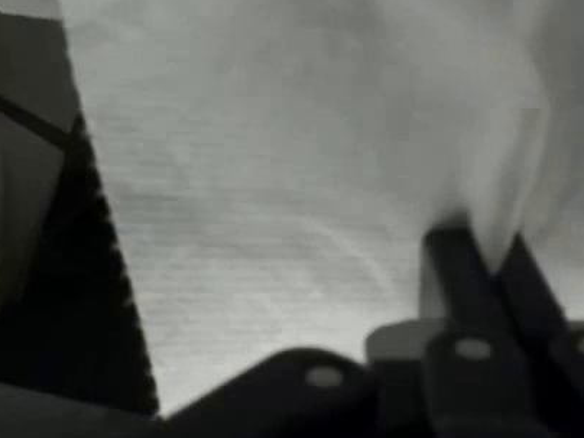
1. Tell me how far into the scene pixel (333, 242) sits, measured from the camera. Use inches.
Pixel (333, 242) sits 6.7 inches from the camera.
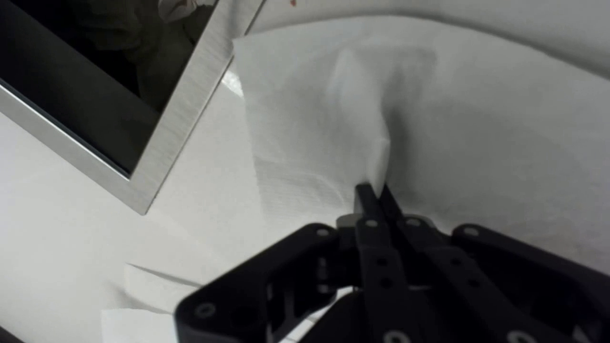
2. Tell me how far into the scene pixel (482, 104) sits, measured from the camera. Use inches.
Pixel (482, 104) sits 5.9 inches from the camera.
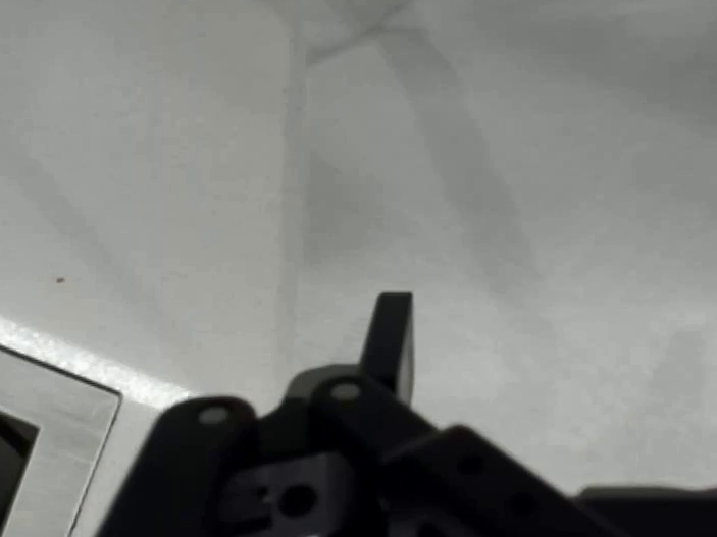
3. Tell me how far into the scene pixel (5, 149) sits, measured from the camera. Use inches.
Pixel (5, 149) sits 8.2 inches from the camera.
